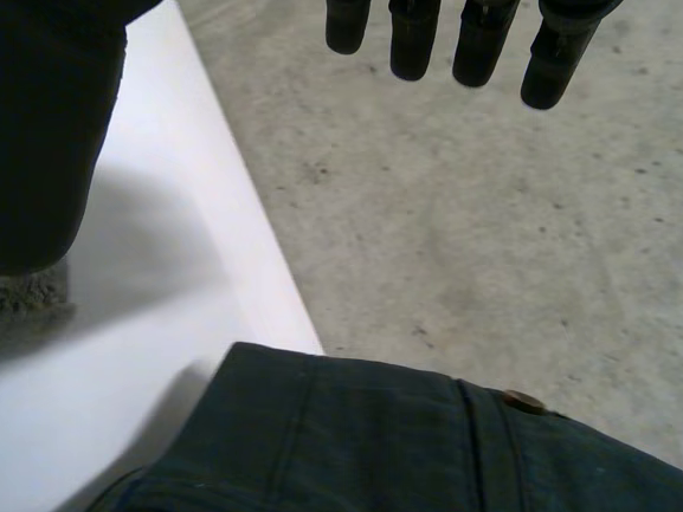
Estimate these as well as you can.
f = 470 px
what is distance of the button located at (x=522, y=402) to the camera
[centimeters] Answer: approx. 18 centimetres
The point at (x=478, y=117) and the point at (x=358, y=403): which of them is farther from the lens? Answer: the point at (x=478, y=117)
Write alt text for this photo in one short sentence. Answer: A robot's black hand hovers above a dark denim-like garment lying at the edge of a white surface, with a speckled grey floor beyond.
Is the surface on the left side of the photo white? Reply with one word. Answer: Yes
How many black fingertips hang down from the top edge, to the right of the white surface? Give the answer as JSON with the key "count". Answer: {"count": 4}
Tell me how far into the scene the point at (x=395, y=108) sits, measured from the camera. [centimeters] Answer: approx. 49 centimetres
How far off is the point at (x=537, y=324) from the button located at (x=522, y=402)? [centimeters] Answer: approx. 34 centimetres
